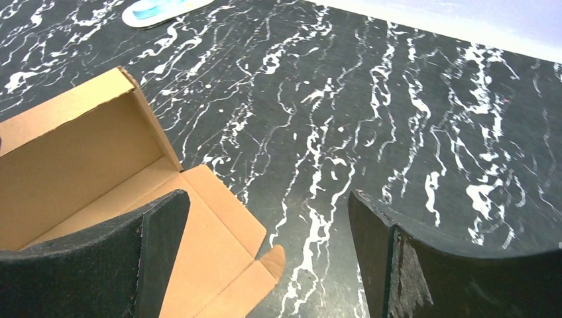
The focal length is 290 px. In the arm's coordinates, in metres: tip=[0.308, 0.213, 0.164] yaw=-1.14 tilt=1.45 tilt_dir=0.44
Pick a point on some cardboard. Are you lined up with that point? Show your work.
Cardboard: pixel (90, 162)
Going straight down, the gripper lands at: (271, 265)
Offset right in the picture ~ -0.161 m
Offset up in the picture ~ 0.072 m
Picture right, in the arm's axes = (cos(yaw), sin(yaw)) = (cos(-1.14), sin(-1.14)) = (0.418, -0.909)
Picture up, in the arm's axes = (-sin(yaw), cos(yaw)) = (0.909, 0.418)
Move = offset right * picture right + offset up * picture up = -0.161 * (0.418, -0.909) + 0.072 * (0.909, 0.418) = (-0.002, 0.176) m
New position = tip + move = (0.308, 0.213) + (-0.002, 0.176) = (0.306, 0.389) m
Length of the move = sqrt((-0.002)**2 + 0.176**2) = 0.176 m
Lined up (within 0.02 m)? 0.176 >= 0.02, so no
